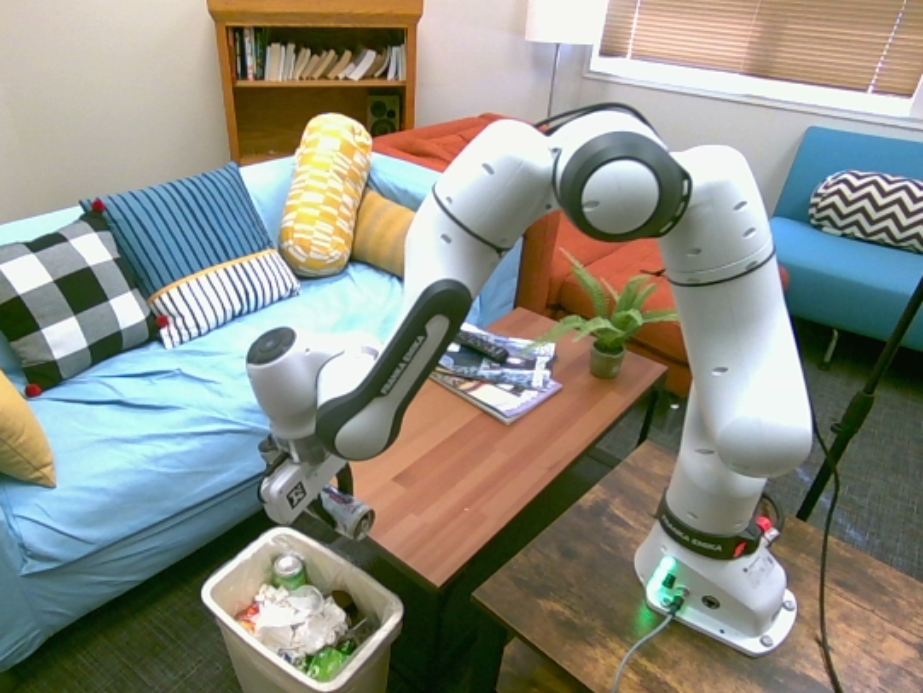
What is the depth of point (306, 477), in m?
0.94
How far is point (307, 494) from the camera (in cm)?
95.4
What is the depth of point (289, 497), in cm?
92.3
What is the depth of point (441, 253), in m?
0.72
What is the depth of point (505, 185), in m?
0.69
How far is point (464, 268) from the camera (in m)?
0.73
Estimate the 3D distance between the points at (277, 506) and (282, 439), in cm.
9.3
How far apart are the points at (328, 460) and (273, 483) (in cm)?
9.6
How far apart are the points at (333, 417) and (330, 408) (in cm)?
1.2
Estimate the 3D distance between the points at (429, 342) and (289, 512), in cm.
34.5
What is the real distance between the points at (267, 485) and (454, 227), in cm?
42.4
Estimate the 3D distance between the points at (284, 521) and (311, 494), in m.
0.06
